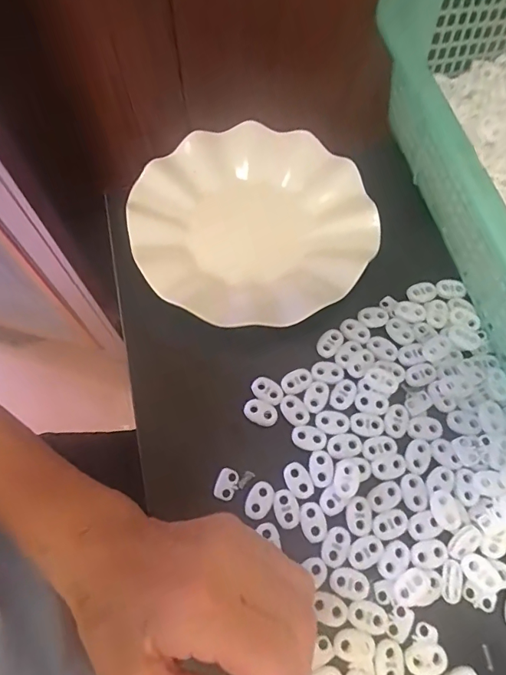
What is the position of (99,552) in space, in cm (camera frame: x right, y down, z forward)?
(-7.6, 10.6, 21.6)

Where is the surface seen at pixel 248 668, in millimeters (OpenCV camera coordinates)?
(-2, 132, 175)

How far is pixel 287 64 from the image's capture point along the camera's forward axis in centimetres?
44.3

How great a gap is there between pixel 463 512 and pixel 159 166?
334 mm

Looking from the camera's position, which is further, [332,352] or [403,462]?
[332,352]

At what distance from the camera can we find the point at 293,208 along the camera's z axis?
0.366 metres

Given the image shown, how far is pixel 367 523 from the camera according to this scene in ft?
0.873

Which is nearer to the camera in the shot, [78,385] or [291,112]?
[291,112]

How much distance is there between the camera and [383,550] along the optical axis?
260 millimetres

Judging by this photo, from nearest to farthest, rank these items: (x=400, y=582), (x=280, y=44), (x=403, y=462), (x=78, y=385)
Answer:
(x=400, y=582), (x=403, y=462), (x=280, y=44), (x=78, y=385)

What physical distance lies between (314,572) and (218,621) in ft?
0.313

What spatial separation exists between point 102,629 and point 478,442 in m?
0.238

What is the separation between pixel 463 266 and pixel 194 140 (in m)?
0.239

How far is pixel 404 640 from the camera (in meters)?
0.244

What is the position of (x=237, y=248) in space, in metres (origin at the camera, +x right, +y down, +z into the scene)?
(-0.013, -0.074, 0.361)

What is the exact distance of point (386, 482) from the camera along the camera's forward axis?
0.907 ft

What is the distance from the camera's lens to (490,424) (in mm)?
287

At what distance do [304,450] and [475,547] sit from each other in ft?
0.371

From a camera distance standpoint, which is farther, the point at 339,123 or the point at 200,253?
the point at 339,123

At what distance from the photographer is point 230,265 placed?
0.348m

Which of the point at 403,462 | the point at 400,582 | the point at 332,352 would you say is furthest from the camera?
the point at 332,352

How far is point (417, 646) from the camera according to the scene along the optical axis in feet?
0.793

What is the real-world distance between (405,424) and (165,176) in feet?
0.867
